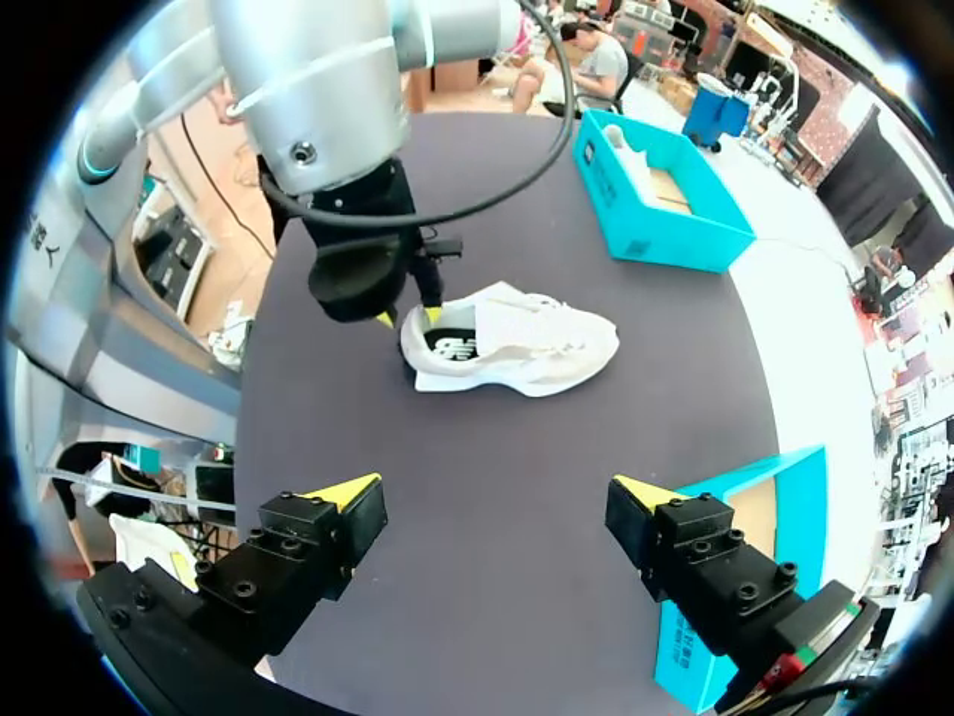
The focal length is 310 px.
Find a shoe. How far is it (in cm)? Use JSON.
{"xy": [538, 339], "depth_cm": 35.9}
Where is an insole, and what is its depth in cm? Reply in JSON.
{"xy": [455, 343], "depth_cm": 39.7}
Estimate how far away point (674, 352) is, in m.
0.471
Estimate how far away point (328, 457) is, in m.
0.373
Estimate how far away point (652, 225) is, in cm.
43.4
